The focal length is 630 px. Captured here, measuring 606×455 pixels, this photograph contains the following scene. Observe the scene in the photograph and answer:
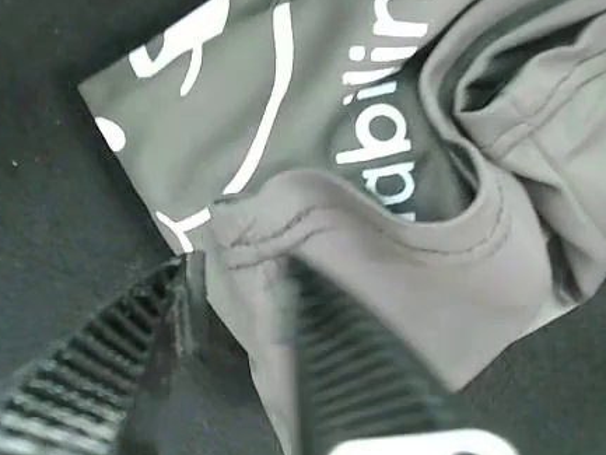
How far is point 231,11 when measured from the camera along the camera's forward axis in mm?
190

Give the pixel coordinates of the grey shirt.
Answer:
[410,136]

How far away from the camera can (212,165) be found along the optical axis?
0.179 m

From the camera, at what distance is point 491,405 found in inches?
9.29

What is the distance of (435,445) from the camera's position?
82mm

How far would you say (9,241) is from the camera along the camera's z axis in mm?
227

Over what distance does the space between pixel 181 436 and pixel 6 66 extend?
0.492 ft

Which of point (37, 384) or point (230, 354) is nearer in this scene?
point (37, 384)

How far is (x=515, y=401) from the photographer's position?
9.26 inches

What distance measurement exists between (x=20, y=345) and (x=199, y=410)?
7.2cm

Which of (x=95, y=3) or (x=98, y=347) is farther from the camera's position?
(x=95, y=3)

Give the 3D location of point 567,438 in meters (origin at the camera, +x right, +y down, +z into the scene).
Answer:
(0.095, 0.076, 0.238)

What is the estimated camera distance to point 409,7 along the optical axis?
0.172 meters

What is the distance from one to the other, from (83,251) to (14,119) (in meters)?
0.052

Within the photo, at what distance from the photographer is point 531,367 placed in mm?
232

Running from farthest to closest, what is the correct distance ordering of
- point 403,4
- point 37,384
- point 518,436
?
point 518,436, point 403,4, point 37,384

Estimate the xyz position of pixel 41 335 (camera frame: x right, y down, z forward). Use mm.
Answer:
(-98, 40, 236)

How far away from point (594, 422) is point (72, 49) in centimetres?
22.4
